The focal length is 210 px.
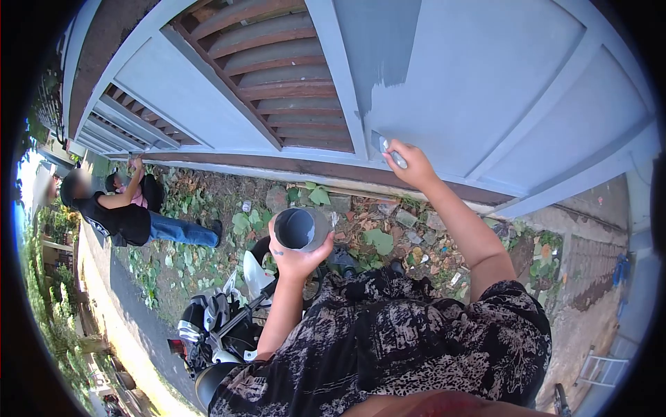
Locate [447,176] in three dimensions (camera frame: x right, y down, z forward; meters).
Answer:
(0.435, -0.123, 0.805)

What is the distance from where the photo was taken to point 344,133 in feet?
2.532

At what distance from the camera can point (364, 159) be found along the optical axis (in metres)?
0.867

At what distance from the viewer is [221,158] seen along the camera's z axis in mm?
1398

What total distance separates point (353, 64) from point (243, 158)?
1.140 m

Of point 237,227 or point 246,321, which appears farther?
point 237,227

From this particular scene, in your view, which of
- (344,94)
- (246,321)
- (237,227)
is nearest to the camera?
(344,94)

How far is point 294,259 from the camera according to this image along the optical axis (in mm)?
356

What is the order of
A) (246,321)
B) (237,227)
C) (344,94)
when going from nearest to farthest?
(344,94) → (246,321) → (237,227)

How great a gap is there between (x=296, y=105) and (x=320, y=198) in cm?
78.8

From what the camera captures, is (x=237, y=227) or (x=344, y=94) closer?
(x=344, y=94)

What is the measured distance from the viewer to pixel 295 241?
0.316 meters

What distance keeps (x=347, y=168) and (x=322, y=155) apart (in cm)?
20.9

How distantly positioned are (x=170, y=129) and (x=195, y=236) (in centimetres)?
87.4

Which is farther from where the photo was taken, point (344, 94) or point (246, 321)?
point (246, 321)

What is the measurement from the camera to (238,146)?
3.321 ft

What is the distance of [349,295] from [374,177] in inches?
32.55

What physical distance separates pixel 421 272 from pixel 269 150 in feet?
3.916

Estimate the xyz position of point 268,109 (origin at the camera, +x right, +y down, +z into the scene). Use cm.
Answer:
(-27.3, -35.8, 69.7)

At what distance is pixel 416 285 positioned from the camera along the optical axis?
0.415m

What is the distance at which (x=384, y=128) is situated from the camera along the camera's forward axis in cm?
60.7

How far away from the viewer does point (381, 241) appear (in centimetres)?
139.7

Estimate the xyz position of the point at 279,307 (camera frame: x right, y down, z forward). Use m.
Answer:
(-0.124, 0.198, 0.373)
